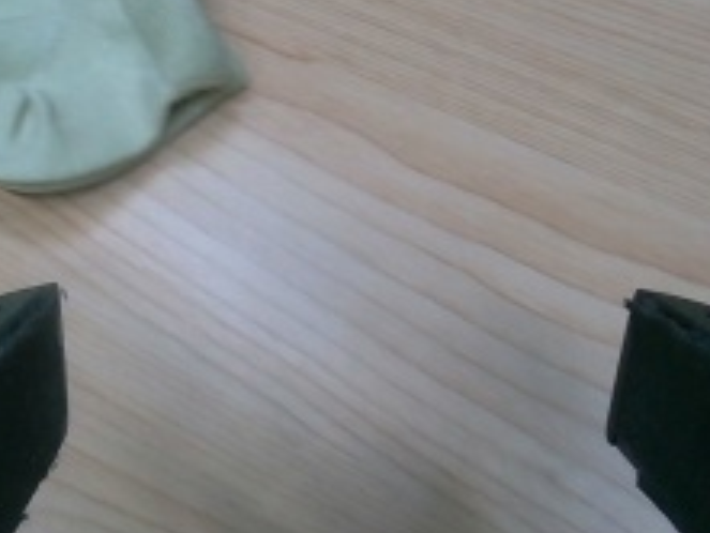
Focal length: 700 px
The scene depth at point (274, 422) is 135 millimetres.
From the camera's viewpoint, the closer of point (110, 496) and point (451, 258) is point (110, 496).
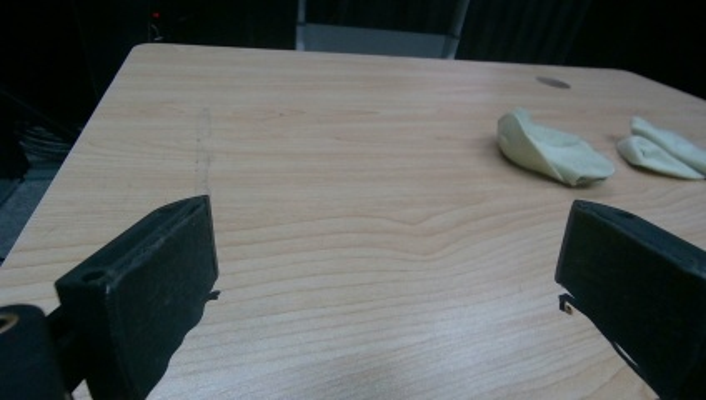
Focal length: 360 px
The scene depth at point (400, 325) is 159 millimetres.
From the camera's viewpoint, the closer of point (295, 334) and point (645, 275) is point (645, 275).
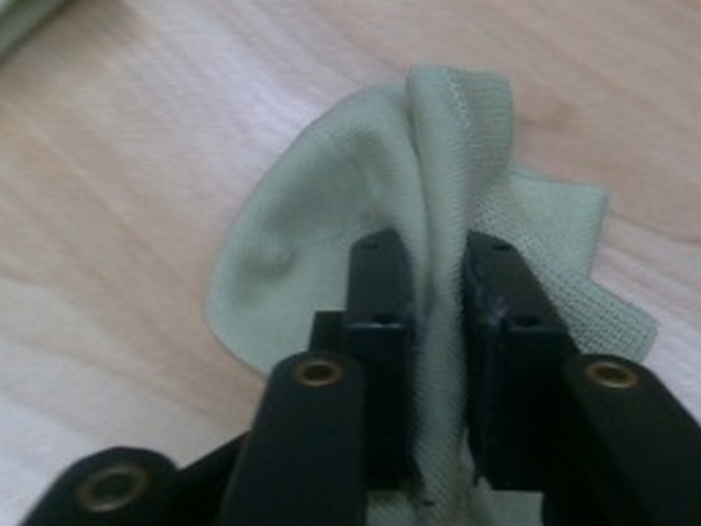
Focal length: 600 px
The scene depth at point (358, 317) is 76 millimetres.
From the camera's viewpoint, the closer of point (186, 230) and point (514, 342) is point (514, 342).
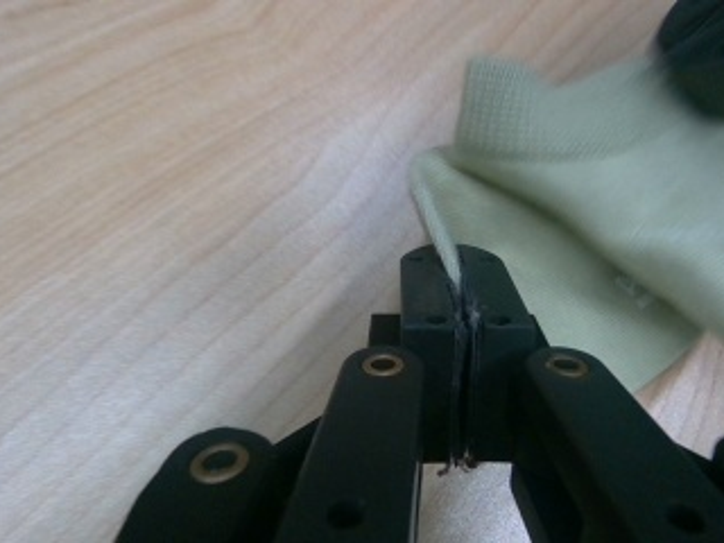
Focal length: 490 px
The scene depth at point (709, 358) is 119 millimetres.
From the camera's viewpoint, the closer of point (207, 78) and point (55, 521) is point (55, 521).
